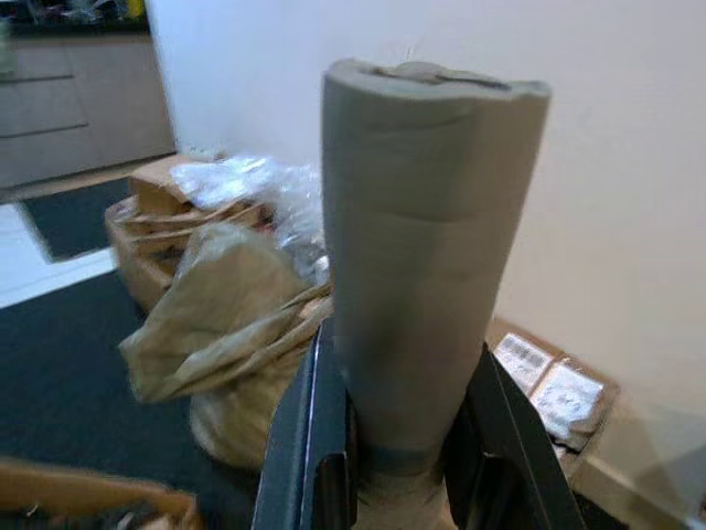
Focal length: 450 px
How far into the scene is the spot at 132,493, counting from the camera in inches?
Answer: 29.9 inches
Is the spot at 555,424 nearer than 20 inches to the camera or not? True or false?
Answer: False
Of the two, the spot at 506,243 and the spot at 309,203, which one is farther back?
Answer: The spot at 309,203
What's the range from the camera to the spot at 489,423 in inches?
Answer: 2.8 inches
